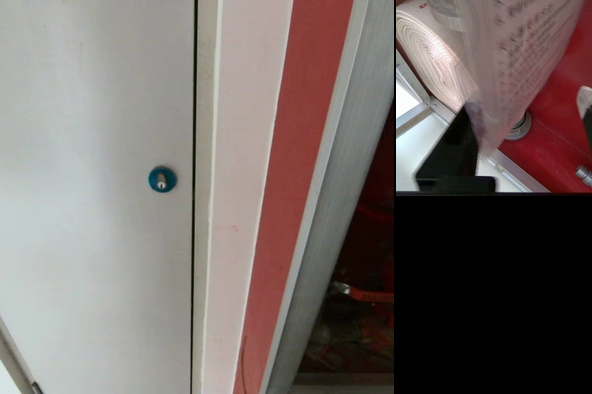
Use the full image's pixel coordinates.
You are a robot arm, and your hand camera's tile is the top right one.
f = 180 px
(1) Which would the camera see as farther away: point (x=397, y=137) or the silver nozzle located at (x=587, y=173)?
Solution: point (x=397, y=137)
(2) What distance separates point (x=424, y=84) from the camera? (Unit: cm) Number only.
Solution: 46.9
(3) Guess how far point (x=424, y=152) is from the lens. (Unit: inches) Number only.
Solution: 18.3
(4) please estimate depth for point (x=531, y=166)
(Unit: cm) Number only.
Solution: 44.7
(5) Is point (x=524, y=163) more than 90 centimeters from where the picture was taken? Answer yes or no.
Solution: No
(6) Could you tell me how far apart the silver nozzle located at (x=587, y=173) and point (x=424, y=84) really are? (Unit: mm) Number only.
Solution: 448
